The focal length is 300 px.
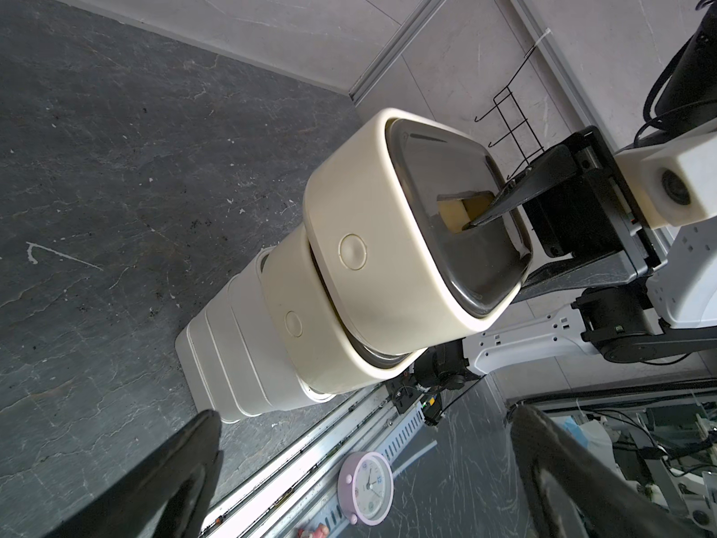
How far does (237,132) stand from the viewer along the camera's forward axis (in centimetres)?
57.7

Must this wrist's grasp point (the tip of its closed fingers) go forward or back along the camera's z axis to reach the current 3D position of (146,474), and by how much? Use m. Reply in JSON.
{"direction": "back", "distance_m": 0.028}

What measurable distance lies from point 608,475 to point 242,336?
0.255 meters

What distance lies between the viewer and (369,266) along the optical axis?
15.0 cm

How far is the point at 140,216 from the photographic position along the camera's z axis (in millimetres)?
420

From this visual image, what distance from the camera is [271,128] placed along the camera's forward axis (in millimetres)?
642

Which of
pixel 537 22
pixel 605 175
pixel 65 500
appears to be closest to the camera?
pixel 605 175

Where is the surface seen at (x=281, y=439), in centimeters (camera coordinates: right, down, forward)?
(-10.8, 22.3, 43.7)

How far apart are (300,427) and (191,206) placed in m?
0.355

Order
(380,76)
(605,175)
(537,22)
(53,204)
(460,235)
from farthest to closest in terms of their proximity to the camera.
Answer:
(380,76)
(537,22)
(53,204)
(605,175)
(460,235)

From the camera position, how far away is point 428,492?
570 millimetres

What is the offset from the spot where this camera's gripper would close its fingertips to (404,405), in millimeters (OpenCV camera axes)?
(90, 204, 505)

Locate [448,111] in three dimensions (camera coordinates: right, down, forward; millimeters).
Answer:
(251, -411, 814)

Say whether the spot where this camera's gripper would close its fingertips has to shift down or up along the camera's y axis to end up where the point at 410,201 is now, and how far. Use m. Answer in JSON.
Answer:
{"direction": "up", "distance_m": 0.076}

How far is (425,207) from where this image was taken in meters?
0.142

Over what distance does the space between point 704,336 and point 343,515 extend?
511 mm

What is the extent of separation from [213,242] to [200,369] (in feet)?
0.651

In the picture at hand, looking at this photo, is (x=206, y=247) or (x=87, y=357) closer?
(x=87, y=357)

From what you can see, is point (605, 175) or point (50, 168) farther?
point (50, 168)

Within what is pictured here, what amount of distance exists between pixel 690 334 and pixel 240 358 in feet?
1.648

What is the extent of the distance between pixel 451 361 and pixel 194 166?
53.9 cm

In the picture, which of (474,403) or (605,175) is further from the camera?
(474,403)

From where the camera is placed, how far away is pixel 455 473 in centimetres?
63.3

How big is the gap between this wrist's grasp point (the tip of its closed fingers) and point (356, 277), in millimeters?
73

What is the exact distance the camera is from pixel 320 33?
732 mm

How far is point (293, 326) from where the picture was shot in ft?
0.663

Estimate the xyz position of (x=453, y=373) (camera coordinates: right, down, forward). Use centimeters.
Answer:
(17.3, 17.6, 54.7)
